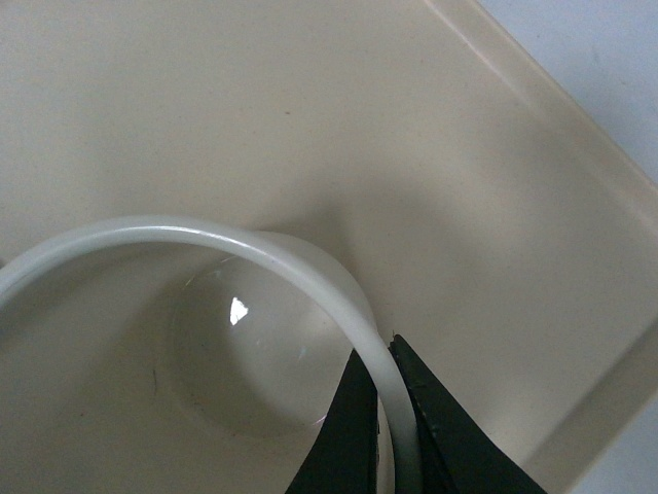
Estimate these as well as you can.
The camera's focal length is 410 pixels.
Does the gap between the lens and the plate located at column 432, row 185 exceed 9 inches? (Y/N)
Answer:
N
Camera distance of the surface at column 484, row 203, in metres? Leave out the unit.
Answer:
0.18
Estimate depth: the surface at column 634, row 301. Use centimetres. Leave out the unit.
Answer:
18
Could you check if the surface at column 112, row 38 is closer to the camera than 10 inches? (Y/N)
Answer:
Y
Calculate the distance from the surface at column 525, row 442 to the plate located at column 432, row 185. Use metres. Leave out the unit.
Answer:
0.12
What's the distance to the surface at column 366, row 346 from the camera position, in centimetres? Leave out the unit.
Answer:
8
